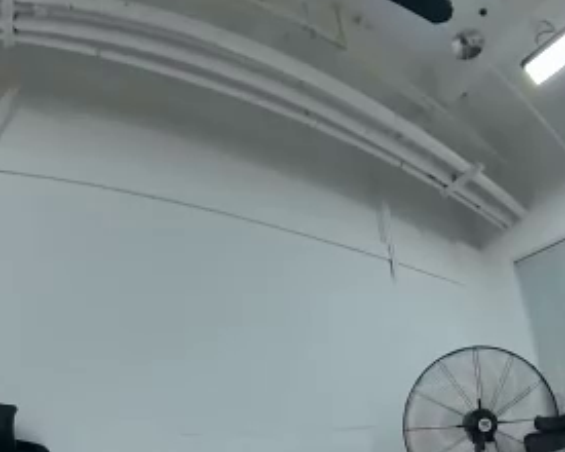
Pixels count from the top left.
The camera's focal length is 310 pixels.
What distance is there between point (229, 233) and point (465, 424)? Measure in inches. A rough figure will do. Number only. 63
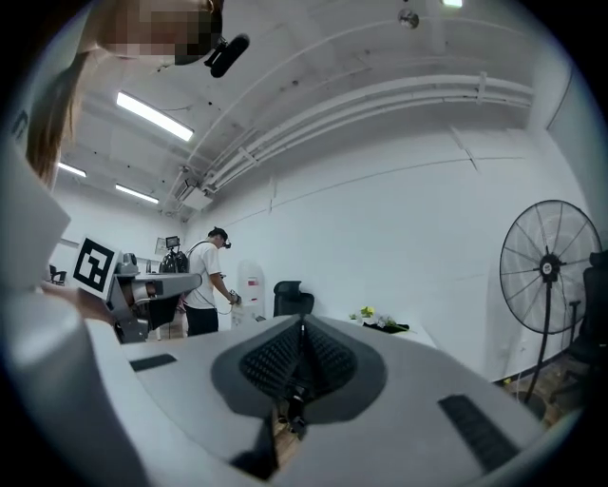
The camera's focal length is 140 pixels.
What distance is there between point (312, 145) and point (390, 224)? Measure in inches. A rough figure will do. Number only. 70
